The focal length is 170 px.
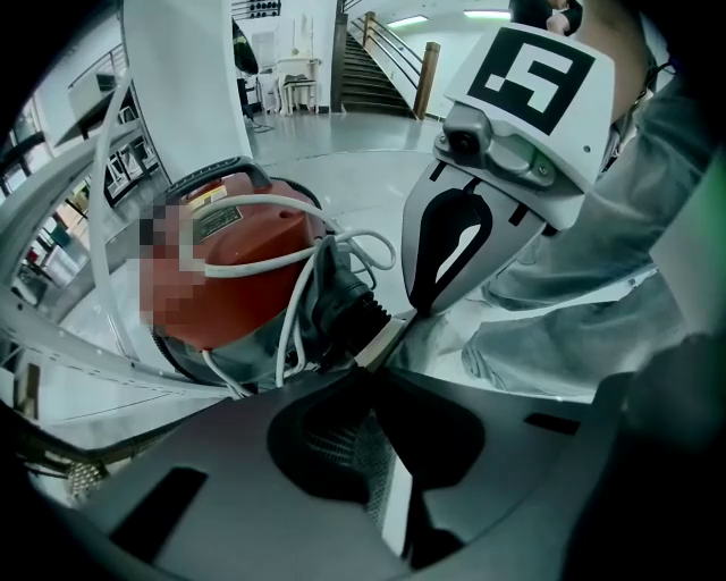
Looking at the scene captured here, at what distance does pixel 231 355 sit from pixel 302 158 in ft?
2.316

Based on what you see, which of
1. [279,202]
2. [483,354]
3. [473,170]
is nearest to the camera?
[473,170]

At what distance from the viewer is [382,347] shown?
0.118 m

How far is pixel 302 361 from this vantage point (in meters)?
0.149

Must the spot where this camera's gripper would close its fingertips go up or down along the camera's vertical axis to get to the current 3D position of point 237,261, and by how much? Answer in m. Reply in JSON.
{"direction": "up", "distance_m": 0.070}

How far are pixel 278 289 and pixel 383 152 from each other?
2.700 ft

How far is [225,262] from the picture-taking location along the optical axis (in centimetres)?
9.1

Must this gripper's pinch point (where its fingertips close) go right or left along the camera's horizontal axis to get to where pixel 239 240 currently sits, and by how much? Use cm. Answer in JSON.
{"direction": "left", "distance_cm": 9.7}

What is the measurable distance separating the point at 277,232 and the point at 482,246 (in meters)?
0.142

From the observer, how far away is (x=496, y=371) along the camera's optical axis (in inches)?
13.90

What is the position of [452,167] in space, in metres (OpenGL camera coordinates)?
(0.061, 0.086, -0.100)

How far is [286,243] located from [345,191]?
73.9 cm

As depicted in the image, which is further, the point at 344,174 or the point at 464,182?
the point at 344,174

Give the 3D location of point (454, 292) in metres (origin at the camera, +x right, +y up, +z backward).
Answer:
(0.063, -0.003, -0.115)

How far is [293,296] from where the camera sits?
0.421 feet

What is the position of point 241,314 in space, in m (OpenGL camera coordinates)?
(-0.097, -0.021, -0.115)

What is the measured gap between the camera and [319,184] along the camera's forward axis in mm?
647

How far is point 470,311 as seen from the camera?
598mm

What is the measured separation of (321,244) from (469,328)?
61.6cm

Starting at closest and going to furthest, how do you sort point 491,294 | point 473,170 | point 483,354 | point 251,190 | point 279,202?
point 473,170 < point 279,202 < point 251,190 < point 483,354 < point 491,294

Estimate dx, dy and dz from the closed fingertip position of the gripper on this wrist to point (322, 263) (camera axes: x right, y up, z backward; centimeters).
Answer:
(-4.0, 7.1, -1.6)

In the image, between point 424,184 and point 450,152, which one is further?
point 424,184

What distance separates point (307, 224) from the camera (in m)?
0.139

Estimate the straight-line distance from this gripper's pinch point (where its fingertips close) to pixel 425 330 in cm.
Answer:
5.1

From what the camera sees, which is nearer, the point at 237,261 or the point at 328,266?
the point at 237,261

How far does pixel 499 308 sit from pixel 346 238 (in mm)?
740

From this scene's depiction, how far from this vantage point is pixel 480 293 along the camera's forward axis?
63.3 centimetres
